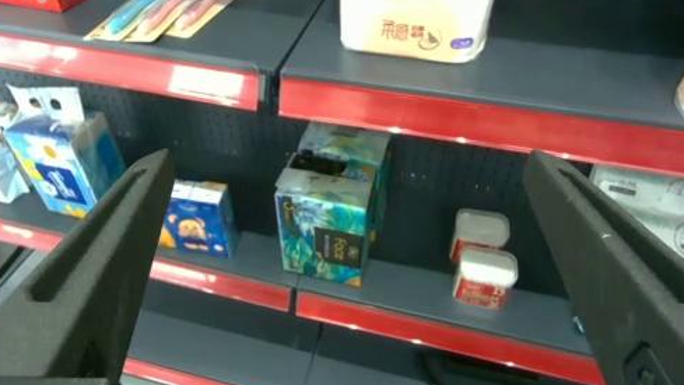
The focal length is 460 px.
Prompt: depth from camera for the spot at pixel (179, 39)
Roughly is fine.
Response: 20 inches.

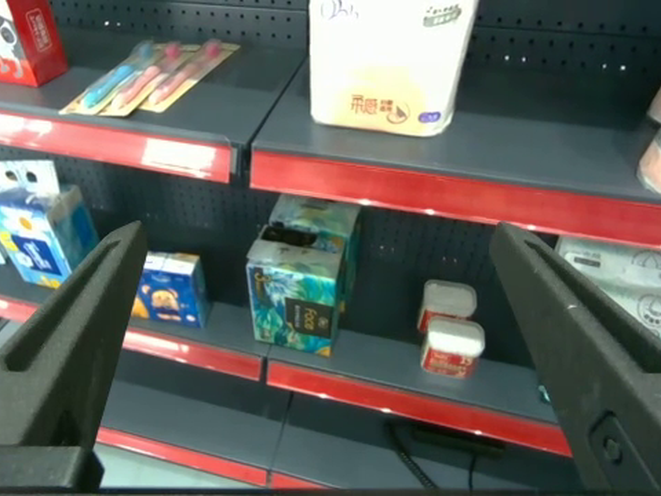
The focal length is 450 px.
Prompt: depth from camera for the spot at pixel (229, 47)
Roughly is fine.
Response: 26 inches.

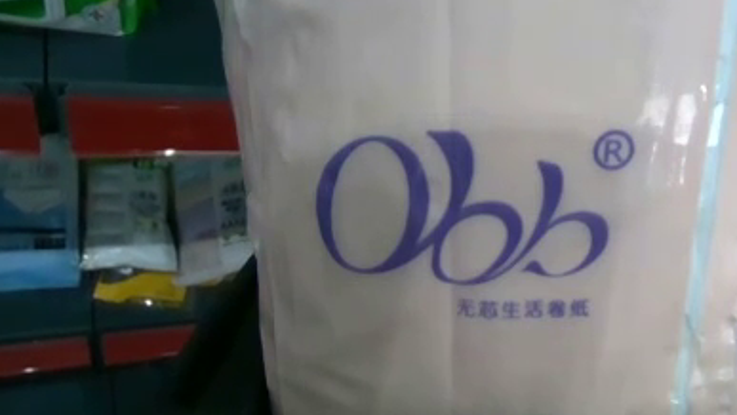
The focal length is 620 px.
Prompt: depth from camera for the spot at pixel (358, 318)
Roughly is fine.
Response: 3 inches.

